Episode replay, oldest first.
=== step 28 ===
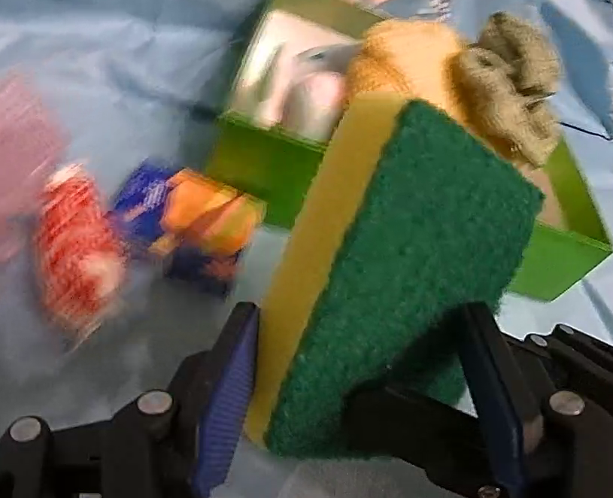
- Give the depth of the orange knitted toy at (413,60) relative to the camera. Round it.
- I'd estimate 23 cm.
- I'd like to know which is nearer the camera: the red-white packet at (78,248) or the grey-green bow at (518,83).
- The red-white packet is closer to the camera.
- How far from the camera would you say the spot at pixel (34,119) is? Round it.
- The camera is 18 cm from the spot at pixel (34,119).
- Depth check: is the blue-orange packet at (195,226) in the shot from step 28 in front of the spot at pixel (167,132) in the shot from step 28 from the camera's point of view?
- Yes.
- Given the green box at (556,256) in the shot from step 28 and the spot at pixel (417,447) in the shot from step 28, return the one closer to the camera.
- Pretty sure it's the spot at pixel (417,447) in the shot from step 28.
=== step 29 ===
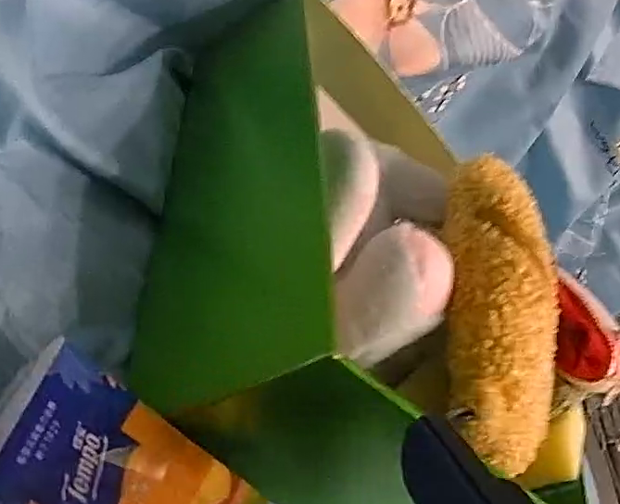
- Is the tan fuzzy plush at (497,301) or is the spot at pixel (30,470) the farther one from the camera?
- The farther one is the tan fuzzy plush at (497,301).
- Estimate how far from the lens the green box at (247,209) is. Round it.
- It's roughly 16 cm from the lens.
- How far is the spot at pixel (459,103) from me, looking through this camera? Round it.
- I'd estimate 41 cm.
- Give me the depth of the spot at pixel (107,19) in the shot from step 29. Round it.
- 22 cm.
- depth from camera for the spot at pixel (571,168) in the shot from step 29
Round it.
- Around 53 cm.
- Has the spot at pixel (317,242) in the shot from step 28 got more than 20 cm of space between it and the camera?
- No.
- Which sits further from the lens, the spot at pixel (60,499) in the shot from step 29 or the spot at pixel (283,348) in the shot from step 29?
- The spot at pixel (283,348) in the shot from step 29 is further away.
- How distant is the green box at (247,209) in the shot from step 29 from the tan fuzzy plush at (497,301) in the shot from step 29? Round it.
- approx 8 cm
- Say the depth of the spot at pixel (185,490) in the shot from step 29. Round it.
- It's about 12 cm away.
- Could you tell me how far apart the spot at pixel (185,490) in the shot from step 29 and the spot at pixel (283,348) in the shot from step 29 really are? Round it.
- Looks like 4 cm.
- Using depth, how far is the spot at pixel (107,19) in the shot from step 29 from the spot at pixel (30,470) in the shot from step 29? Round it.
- It comes to 20 cm.
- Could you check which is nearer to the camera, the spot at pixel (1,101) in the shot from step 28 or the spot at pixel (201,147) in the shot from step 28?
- It looks like the spot at pixel (1,101) in the shot from step 28 is nearer.
